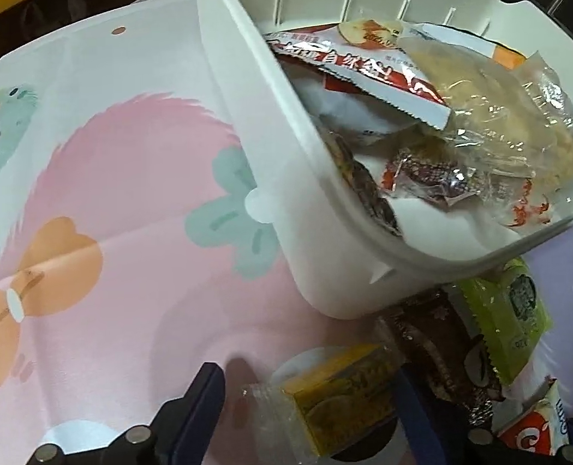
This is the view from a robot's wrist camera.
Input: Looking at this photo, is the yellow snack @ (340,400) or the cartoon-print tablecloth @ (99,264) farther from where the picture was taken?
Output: The cartoon-print tablecloth.
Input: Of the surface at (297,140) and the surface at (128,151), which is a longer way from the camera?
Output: The surface at (128,151).
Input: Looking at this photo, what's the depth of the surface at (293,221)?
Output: 0.113 meters.
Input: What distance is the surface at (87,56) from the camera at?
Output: 0.210 meters.
